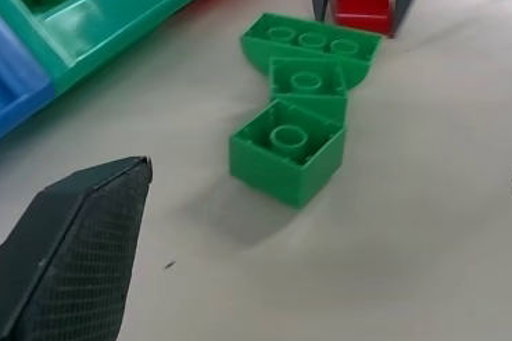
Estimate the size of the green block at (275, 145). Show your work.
Physical size: about 3.7 cm
Edge pixels: (241, 128), (332, 173)
Apparent size = sqrt((332 - 241)^2 + (173 - 128)^2) = 102 px
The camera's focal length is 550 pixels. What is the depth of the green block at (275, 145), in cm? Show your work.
Distance from the camera = focal length * physical size / apparent size = 550 * 3.7 / 102 = 20.0 cm
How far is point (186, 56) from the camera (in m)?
0.280
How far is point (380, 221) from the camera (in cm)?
19.5
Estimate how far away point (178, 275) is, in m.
0.173
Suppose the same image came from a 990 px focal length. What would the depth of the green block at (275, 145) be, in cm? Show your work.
Distance from the camera = focal length * physical size / apparent size = 990 * 3.7 / 102 = 35.9 cm
